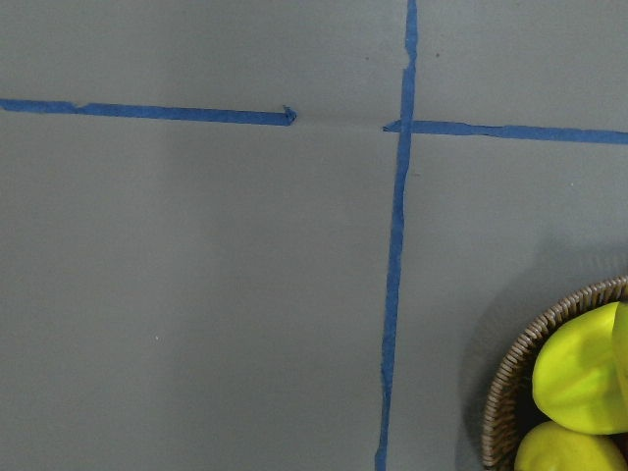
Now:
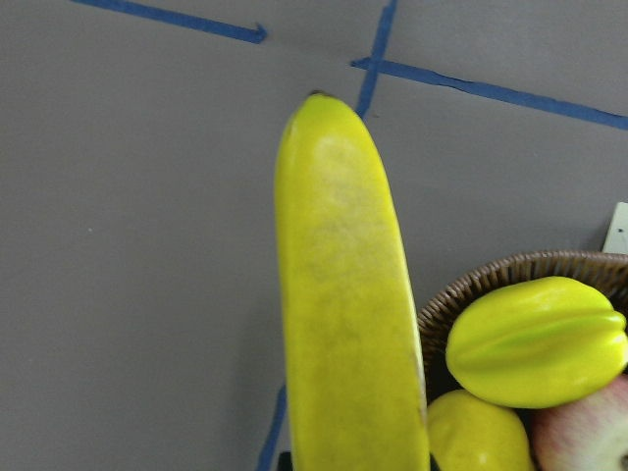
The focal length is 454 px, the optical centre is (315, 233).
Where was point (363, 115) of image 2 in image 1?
[405, 176]
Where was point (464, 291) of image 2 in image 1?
[542, 331]
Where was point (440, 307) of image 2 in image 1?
[523, 351]
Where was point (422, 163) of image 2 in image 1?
[469, 211]
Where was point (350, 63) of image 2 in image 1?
[382, 128]
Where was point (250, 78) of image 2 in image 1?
[289, 159]
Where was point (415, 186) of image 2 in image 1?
[467, 234]
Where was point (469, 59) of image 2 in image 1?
[493, 106]
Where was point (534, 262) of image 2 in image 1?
[600, 293]
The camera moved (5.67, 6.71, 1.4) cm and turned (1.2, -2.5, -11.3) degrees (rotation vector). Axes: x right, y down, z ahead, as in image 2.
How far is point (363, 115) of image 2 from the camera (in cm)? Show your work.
Match in image 1: (405, 176)
Lens distortion: small
Corrected for the turn = (405, 176) rotated by (-1.2, 2.5, 11.3) degrees = (434, 206)
Disparity in y = 206 - 115 = 91 px
Pixels from centre = 206 - 233 = -27 px
Depth = (focal length * move down - pixels from centre * move ahead) / disparity = (454 * 6.71 - (-27) * 1.4) / 91 = (3046.34 - (-37.8)) / 91 = 3084.14 / 91 = 33.9 cm
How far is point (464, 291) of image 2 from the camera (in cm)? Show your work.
Match in image 1: (542, 331)
Lens distortion: small
Corrected for the turn = (542, 331) rotated by (-1.2, 2.5, 11.3) degrees = (543, 389)
Disparity in y = 389 - 291 = 98 px
Pixels from centre = 389 - 233 = 156 px
Depth = (focal length * move down - pixels from centre * move ahead) / disparity = (454 * 6.71 - 156 * 1.4) / 98 = (3046.34 - 218.4) / 98 = 2827.94 / 98 = 28.9 cm
